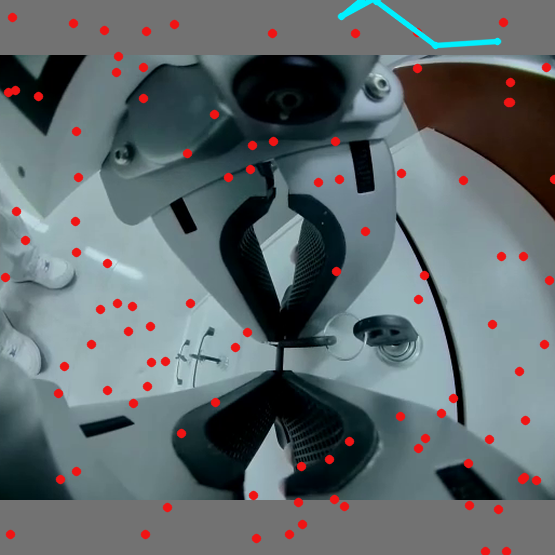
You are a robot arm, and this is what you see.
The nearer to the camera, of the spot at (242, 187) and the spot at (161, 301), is the spot at (242, 187).
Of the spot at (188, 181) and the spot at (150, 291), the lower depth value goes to the spot at (188, 181).
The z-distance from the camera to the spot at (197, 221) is 7.9 centimeters.
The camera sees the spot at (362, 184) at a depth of 6.7 centimeters.
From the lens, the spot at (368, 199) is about 7.1 centimeters away.
